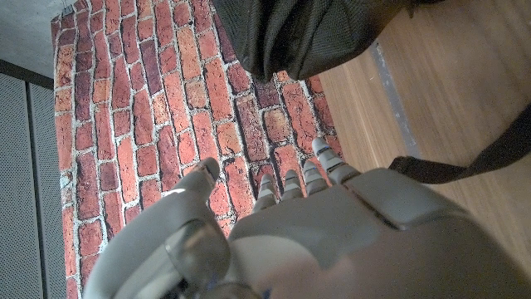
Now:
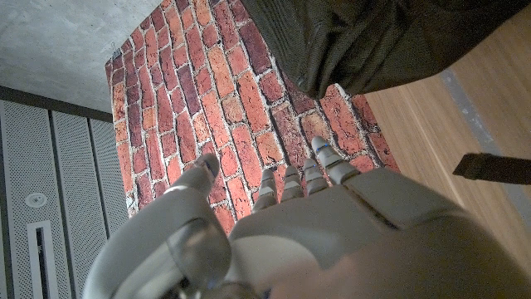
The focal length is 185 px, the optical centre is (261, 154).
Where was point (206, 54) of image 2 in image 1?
[174, 32]
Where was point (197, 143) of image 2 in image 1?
[155, 125]
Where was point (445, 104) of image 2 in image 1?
[384, 108]
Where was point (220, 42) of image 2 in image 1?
[191, 24]
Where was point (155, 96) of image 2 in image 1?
[112, 68]
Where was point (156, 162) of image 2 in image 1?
[105, 140]
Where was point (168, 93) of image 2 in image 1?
[128, 66]
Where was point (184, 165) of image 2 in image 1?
[137, 147]
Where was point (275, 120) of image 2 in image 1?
[238, 110]
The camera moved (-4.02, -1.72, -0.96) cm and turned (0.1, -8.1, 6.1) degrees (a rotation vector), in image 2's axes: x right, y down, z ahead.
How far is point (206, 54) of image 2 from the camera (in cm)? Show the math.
Same point in image 1: (174, 32)
Lens distortion: small, but non-square pixels can throw off triangulation
Estimated depth ≈ 67.1 cm
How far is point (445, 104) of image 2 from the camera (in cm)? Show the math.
Same point in image 1: (384, 108)
Lens distortion: small
Without the rotation = (384, 108) rotated by (-0.1, 8.1, -6.1) degrees = (419, 87)
Disparity in x = 419 − 445 = -26 px
Pixels from centre = 419 − 261 = 158 px
Depth = (focal length × move right − pixels from centre × move ahead) / disparity = (185 × (-4.02) − 158 × (-0.96)) / (-26) = (-743.7 − (-151.68)) / (-26) = -592.02 / (-26) = 22.8 cm
